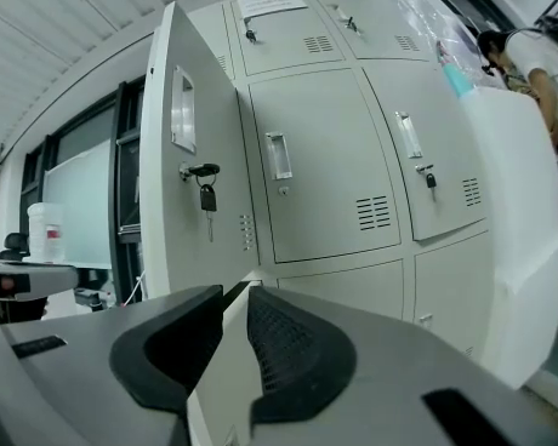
How far is the spot at (x=112, y=200) beyond the spot at (x=365, y=263) as seen from the camera, in cm? Reply in plain English. -> The spot at (x=112, y=200) sits 68.9 cm further back.
Camera-to-spot at (x=385, y=212) range, in cm? Reply in plain English. -> I'd estimate 36.4 cm.
Guess how far the spot at (x=391, y=292) is from the lens. Measure in cm. Reply in plain English. -> Its depth is about 36.6 cm.
From where this photo was taken, how far away is the spot at (x=371, y=86), in cm? Reply in plain English. -> About 36.0 cm from the camera.
Does the camera see the spot at (x=127, y=119) from a shorter distance than the spot at (x=216, y=34)? -> No.
Roughly how far is the spot at (x=391, y=292) from the spot at (x=216, y=34) in the actual scene, in cm? Reply in plain English. -> My estimate is 82.7 cm.
